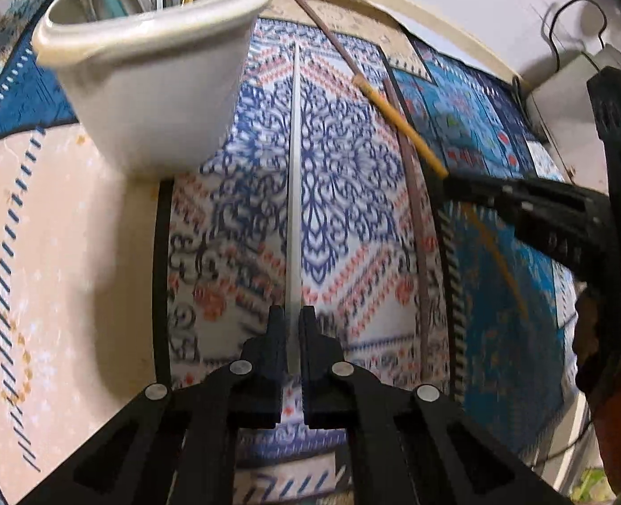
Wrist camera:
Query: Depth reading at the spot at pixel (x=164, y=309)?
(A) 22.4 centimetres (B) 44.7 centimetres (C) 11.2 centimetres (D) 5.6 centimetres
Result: C
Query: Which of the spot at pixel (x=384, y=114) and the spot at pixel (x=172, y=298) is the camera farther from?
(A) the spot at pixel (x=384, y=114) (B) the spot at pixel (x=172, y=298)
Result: A
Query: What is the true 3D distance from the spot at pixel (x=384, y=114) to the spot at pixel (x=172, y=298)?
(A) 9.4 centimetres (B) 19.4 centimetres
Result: B
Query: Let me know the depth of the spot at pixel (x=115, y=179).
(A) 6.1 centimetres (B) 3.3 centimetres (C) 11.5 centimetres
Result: C
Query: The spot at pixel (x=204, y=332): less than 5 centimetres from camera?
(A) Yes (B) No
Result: B
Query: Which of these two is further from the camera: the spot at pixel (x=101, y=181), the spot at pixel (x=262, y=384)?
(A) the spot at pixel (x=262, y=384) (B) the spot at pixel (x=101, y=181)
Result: B
